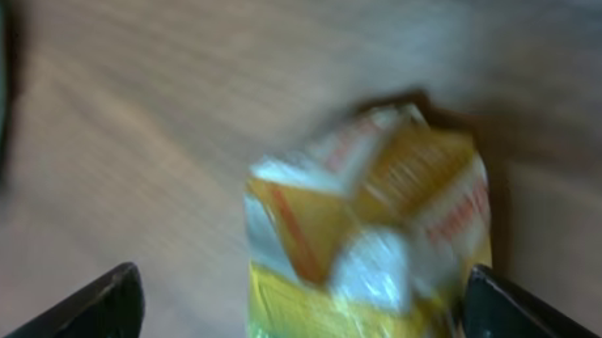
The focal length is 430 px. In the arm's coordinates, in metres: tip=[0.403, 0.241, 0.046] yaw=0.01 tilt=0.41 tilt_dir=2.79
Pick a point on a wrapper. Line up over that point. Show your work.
Wrapper: pixel (367, 203)
Spot straight below the gripper: (300, 287)
Gap right in the picture ≈ 0.012 m
Gap up in the picture ≈ 0.020 m
Picture right, in the arm's axes = (cos(yaw), sin(yaw)) = (cos(0.01), sin(0.01)) = (1.000, 0.010)
Picture up, in the arm's axes = (-sin(yaw), cos(yaw)) = (-0.010, 1.000)
Move = gap right × picture right + gap up × picture up = 0.012 × (1.000, 0.010) + 0.020 × (-0.010, 1.000) = (0.012, 0.020) m
Goal = tip + move = (0.403, 0.241) + (0.012, 0.020) = (0.415, 0.261) m
Length of the move = √(0.012² + 0.020²) = 0.023 m
Lined up to begin with (within 0.02 m)? 0.023 ≥ 0.02, so no
